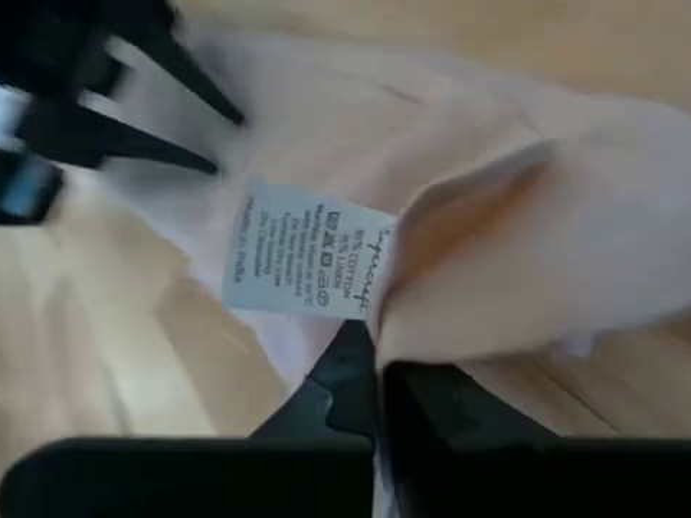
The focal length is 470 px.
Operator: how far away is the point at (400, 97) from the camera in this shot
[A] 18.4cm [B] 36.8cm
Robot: [A]
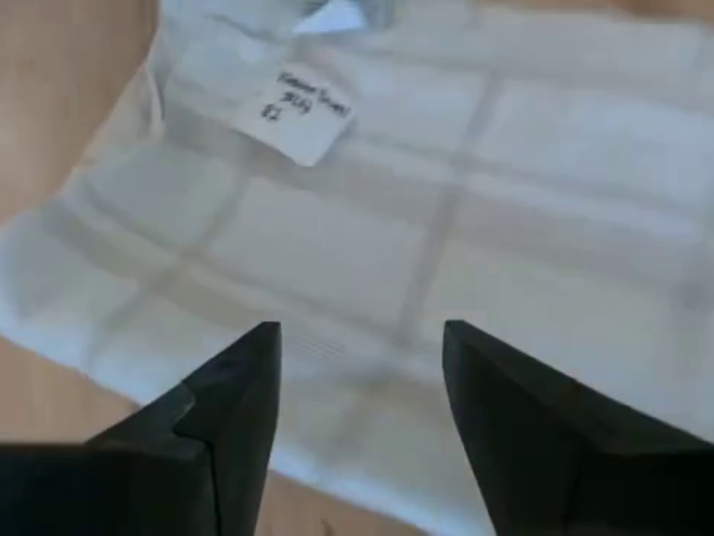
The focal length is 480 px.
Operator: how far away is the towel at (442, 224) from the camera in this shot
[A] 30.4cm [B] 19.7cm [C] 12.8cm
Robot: [B]
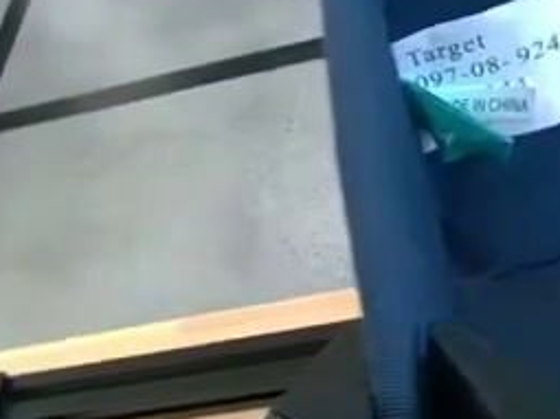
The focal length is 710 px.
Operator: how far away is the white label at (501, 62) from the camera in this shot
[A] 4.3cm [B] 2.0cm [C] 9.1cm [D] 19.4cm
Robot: [D]
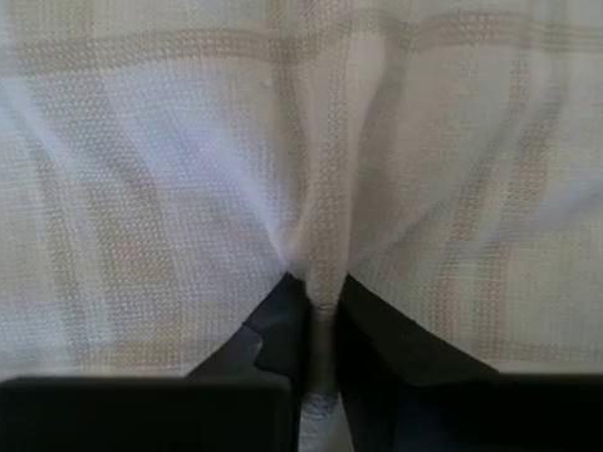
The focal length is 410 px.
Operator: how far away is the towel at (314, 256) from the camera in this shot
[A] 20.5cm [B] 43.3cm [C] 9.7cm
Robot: [C]
